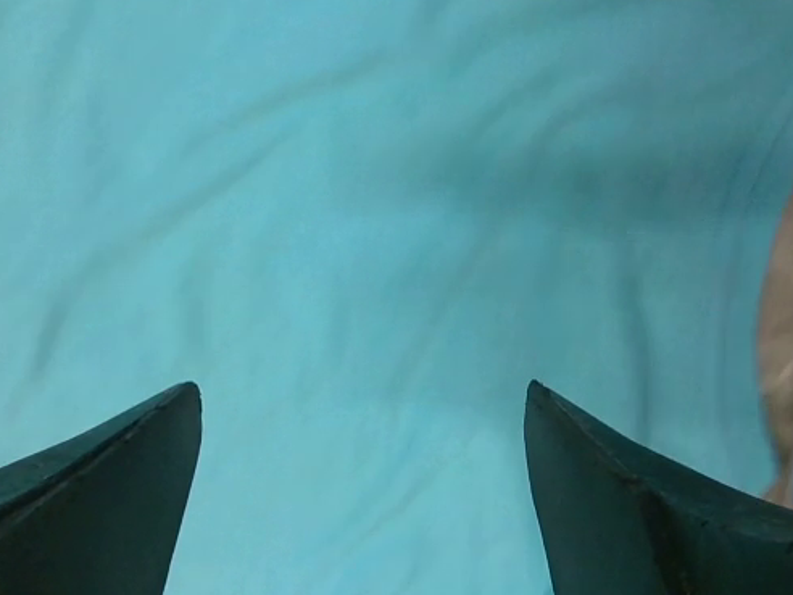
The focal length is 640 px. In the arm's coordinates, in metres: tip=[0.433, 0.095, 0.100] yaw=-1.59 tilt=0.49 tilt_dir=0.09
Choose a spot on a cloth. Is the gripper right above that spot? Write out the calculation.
Cloth: pixel (360, 186)
Going straight down, the gripper lands at: (385, 282)
Error right in the image ≈ -0.008 m
Error up in the image ≈ 0.035 m
Image right, in the arm's axes = (cos(yaw), sin(yaw)) = (cos(-1.59), sin(-1.59)) = (-0.019, -1.000)
Image up, in the arm's axes = (-sin(yaw), cos(yaw)) = (1.000, -0.019)
Move = error right × image right + error up × image up = -0.008 × (-0.019, -1.000) + 0.035 × (1.000, -0.019) = (0.035, 0.007) m
Goal = tip + move = (0.433, 0.095) + (0.035, 0.007) = (0.468, 0.102) m
Length of the move = √(0.035² + 0.007²) = 0.036 m
Lined up (within 0.02 m)? 0.036 ≥ 0.02, so no
